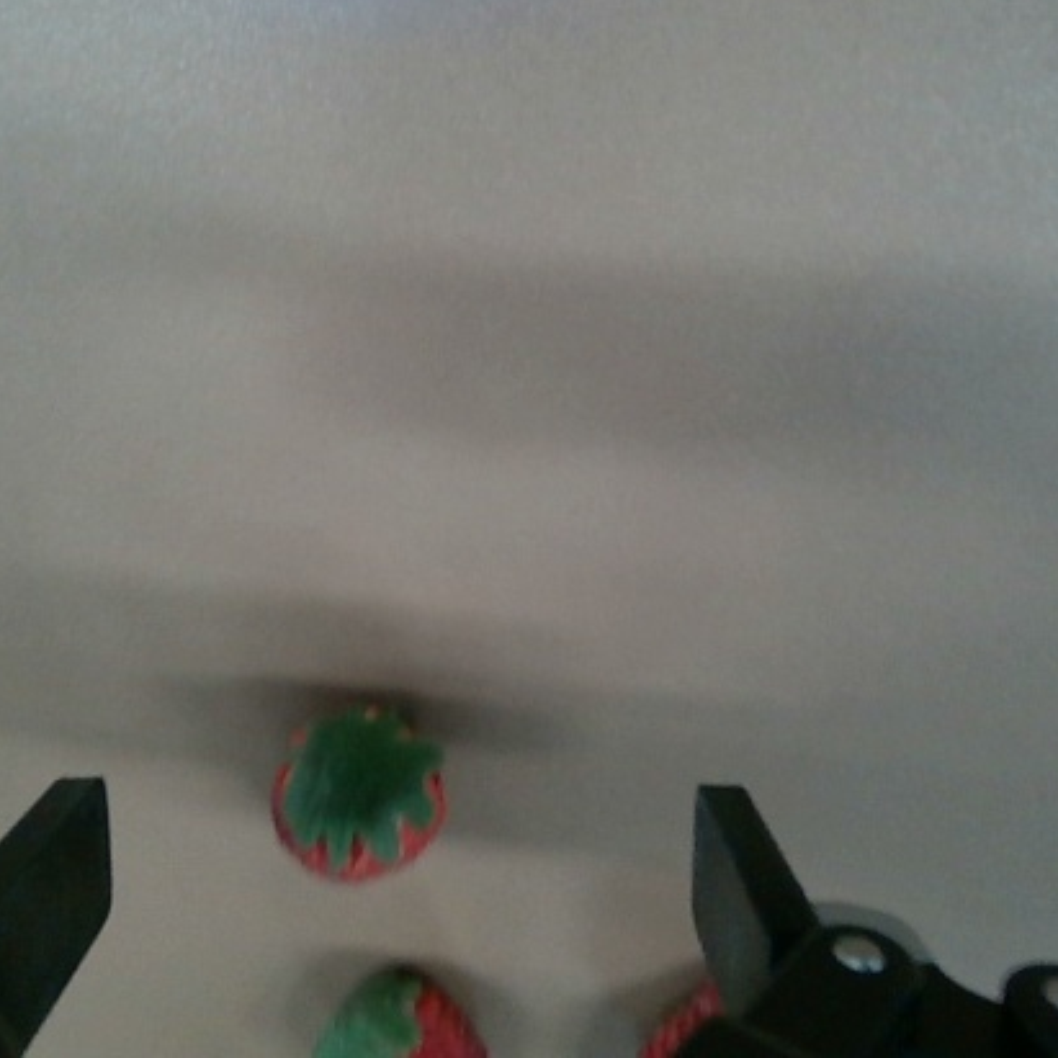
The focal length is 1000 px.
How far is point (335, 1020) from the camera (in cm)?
20.6
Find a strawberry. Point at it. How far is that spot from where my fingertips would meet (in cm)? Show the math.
Where the fingertips would meet: pixel (412, 807), depth: about 16.4 cm
Strawberry: pixel (359, 801), depth: about 16.8 cm
Ahead = object depth - fingertip depth = 16.8 - 16.4 = 0.4 cm
Right of the fingertips: about -0.9 cm
Down from the fingertips: about 0.1 cm
Distance = sqrt(ahead^2 + right^2 + down^2) = sqrt(0.4^2 + (-0.9)^2 + 0.1^2) = 1.0 cm
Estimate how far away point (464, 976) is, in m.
0.208
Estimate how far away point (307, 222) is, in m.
0.168
